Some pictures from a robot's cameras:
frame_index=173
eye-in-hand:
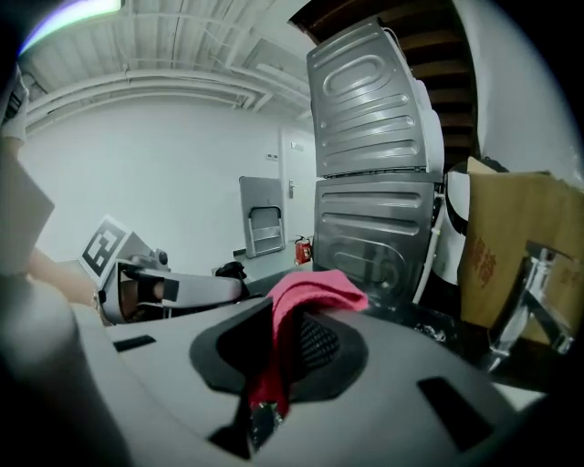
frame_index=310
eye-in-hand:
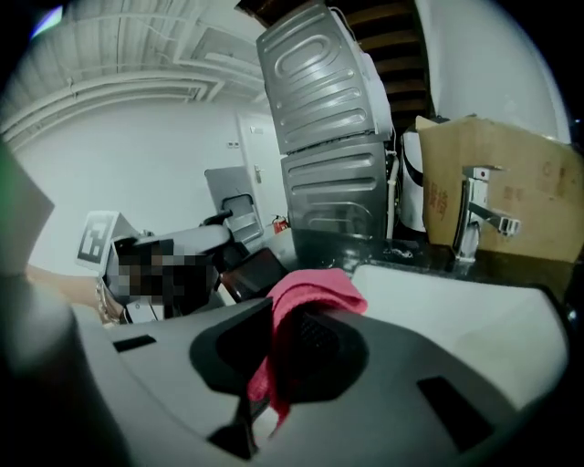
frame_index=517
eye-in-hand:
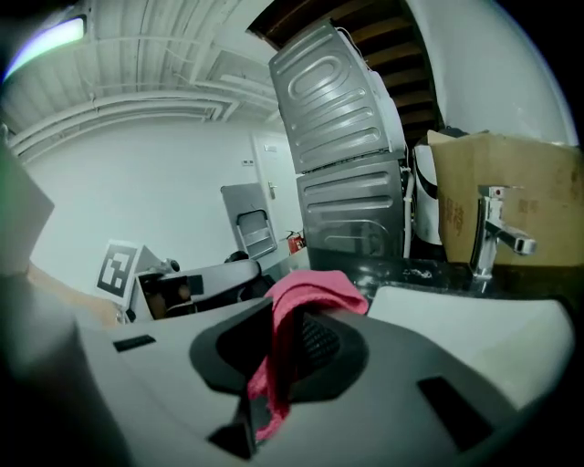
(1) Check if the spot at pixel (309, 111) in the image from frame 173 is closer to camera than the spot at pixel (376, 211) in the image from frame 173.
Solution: no
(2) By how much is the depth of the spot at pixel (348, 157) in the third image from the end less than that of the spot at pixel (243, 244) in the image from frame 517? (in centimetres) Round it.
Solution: 136 cm
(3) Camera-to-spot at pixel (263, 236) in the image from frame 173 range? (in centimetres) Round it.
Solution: 197 cm
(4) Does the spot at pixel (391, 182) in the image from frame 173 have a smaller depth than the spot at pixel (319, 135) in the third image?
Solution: yes
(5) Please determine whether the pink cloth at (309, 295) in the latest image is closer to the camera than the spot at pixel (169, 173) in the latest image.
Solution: yes
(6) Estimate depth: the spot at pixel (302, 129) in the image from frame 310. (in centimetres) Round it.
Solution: 55 cm
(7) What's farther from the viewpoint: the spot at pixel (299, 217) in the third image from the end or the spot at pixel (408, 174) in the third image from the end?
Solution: the spot at pixel (299, 217) in the third image from the end
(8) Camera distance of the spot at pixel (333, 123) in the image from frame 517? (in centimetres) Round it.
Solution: 49 cm
